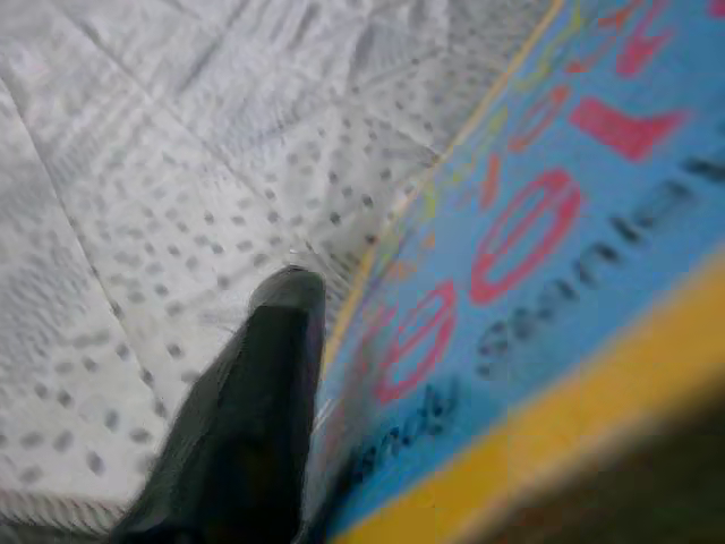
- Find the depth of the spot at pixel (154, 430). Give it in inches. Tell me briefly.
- Maybe 7.6 inches.
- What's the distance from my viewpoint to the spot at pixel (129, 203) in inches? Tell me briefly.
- 11.8 inches or so.
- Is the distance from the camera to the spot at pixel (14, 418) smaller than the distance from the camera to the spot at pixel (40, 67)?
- yes
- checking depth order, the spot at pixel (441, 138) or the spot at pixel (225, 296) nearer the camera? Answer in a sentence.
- The spot at pixel (225, 296) is the nearer one.
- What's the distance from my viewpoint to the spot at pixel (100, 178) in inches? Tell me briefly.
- Roughly 12.8 inches.
